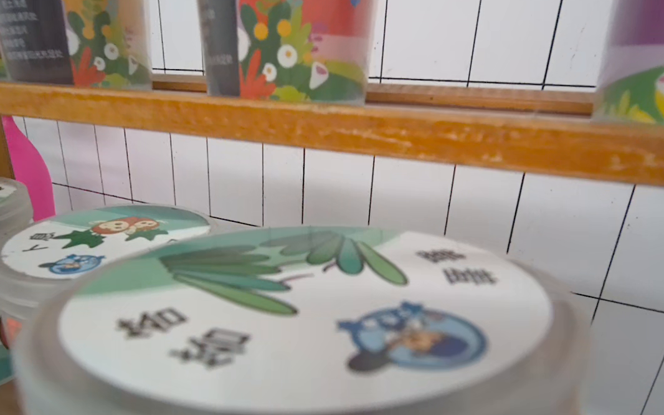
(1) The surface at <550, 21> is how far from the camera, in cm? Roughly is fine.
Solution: The distance from the camera to the surface at <550, 21> is 34 cm.
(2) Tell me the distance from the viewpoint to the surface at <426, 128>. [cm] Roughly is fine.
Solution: The surface at <426, 128> appears at a camera distance of 9 cm.
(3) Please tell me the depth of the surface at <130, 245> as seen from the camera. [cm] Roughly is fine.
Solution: From the lens, the surface at <130, 245> is about 15 cm away.
